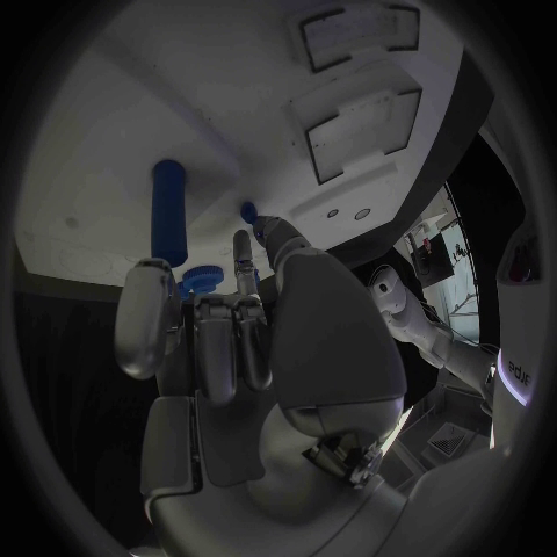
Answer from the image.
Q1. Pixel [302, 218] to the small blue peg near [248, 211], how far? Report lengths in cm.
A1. 5.9

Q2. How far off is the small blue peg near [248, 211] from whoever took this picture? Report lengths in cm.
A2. 11.9

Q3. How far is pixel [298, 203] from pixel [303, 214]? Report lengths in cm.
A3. 1.1

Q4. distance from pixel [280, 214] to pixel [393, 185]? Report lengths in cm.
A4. 12.7

